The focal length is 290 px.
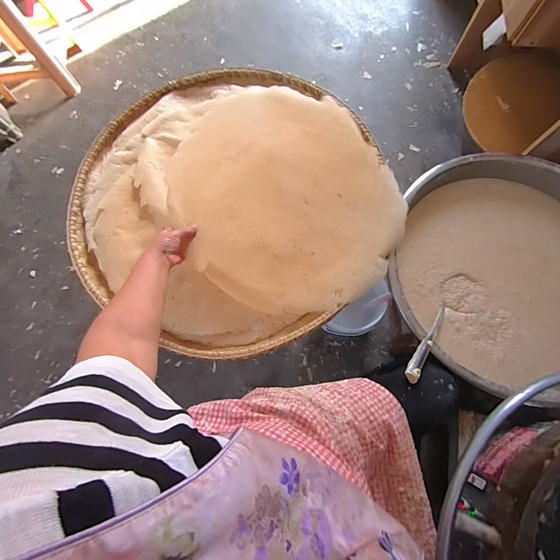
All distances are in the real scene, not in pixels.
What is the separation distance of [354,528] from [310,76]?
5.423 feet

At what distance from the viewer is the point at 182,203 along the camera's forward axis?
608 mm

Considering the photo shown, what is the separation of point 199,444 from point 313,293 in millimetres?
438

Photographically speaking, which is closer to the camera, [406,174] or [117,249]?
[117,249]

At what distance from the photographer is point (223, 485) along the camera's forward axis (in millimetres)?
180

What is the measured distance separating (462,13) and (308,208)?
5.673 feet

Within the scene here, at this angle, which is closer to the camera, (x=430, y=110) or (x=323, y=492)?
(x=323, y=492)

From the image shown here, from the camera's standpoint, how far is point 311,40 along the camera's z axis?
57.28 inches

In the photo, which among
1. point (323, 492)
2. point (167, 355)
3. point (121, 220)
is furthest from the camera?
point (167, 355)

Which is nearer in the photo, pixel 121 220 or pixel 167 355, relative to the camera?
pixel 121 220

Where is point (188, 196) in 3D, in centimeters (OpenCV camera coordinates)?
(-19.4, -17.7, 61.0)

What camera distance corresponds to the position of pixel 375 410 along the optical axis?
19.88 inches

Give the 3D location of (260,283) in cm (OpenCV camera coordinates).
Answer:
(-4.2, 0.8, 62.4)

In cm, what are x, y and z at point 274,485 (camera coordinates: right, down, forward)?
(-0.4, 14.8, 20.8)

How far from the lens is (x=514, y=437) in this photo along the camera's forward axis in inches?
22.75

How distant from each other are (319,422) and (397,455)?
5.88 inches

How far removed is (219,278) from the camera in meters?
0.609

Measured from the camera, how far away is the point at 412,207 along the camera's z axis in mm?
789

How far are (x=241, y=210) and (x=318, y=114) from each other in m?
0.315

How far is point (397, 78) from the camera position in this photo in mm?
1381

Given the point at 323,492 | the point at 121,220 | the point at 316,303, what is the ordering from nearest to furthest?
the point at 323,492 → the point at 316,303 → the point at 121,220

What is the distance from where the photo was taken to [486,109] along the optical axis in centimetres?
112.8

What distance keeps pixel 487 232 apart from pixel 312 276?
1.698ft
